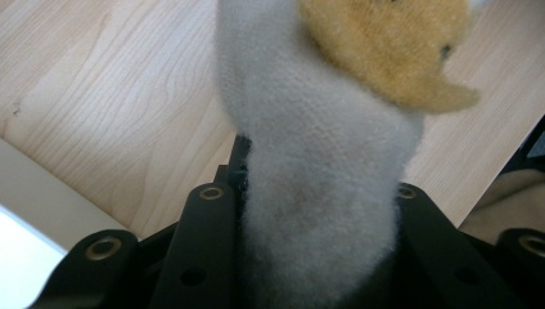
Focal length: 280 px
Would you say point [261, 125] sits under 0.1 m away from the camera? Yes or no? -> Yes
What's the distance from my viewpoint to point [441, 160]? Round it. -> 0.26 m
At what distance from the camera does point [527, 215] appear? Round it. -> 0.27 m
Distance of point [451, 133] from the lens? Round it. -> 0.26 m
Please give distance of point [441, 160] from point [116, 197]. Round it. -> 0.29 m
